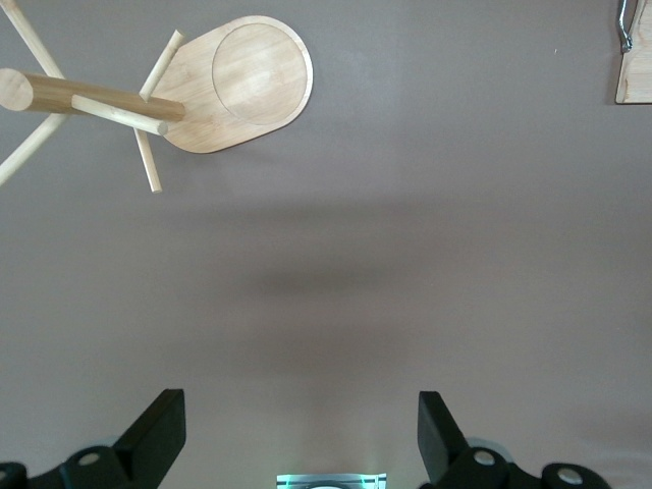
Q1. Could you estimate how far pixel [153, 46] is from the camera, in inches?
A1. Somewhere near 19.4 in.

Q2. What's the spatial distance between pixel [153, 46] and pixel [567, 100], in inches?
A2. About 21.2 in, straight-line.

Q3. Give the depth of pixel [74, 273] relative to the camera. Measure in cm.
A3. Approximately 58.1 cm.

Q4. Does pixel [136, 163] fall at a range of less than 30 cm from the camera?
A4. no

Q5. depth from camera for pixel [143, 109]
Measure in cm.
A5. Approximately 39.3 cm.

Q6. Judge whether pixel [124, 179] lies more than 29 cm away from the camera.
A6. yes

